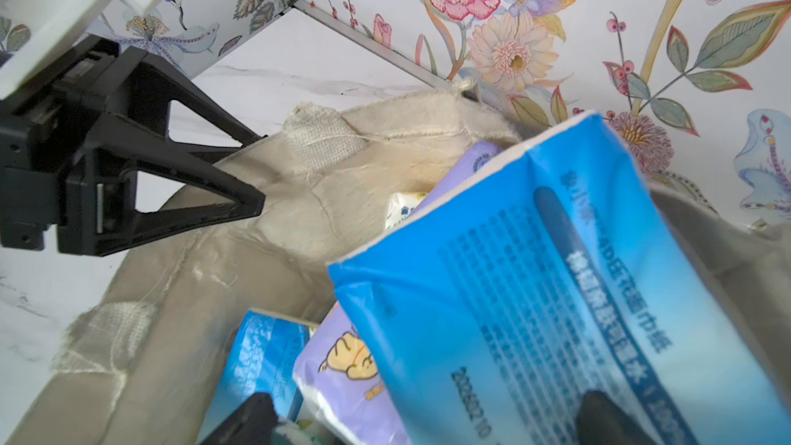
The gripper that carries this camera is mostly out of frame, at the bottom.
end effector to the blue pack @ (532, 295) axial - 11 mm
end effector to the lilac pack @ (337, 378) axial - 44 mm
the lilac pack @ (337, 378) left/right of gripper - Left
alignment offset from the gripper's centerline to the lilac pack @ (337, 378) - Left by 38 mm, down by 39 mm
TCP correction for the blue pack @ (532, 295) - Right by 27 mm, up by 28 mm
